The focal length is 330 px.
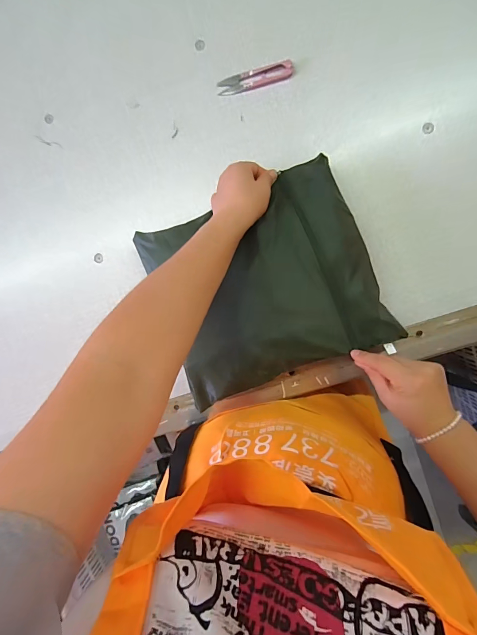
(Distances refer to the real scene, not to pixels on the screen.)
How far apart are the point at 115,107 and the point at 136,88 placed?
0.132 feet

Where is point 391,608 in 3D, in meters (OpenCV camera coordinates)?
(0.077, 0.146, 0.164)

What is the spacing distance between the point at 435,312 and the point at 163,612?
0.43m

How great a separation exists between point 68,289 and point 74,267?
0.04m

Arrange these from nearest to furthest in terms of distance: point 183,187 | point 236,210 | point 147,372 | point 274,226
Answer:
point 147,372
point 236,210
point 274,226
point 183,187

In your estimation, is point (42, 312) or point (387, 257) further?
point (42, 312)

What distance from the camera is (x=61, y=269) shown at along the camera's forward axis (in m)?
0.50

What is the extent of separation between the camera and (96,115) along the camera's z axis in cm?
47.4

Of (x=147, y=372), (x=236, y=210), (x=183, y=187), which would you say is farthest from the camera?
(x=183, y=187)

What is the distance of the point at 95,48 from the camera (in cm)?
47.3

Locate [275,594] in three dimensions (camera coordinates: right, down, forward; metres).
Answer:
(0.019, 0.140, 0.165)

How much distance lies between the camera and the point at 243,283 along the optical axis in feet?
1.31

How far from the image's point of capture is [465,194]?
426 millimetres

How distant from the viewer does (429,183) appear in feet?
1.42

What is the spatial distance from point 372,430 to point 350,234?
0.912 ft

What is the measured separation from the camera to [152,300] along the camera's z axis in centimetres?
28.4

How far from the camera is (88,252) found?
0.49 m

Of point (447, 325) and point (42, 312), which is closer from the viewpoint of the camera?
point (447, 325)

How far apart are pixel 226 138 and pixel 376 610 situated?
0.50 metres

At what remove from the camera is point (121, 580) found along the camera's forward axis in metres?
0.17

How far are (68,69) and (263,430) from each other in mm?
575

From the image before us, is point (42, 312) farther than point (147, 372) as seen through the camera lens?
Yes

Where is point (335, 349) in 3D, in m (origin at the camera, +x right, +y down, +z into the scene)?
(0.121, 0.039, 0.406)
